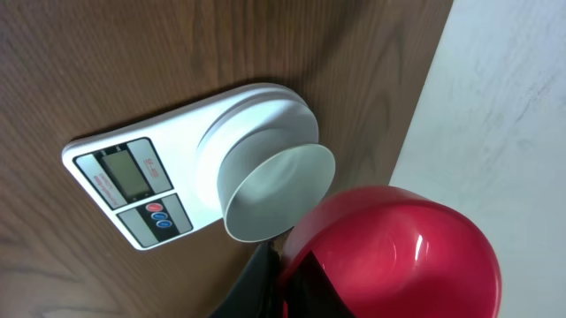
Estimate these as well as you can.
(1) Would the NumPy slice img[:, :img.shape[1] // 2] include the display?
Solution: Yes.
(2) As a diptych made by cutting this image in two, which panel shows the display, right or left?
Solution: Left.
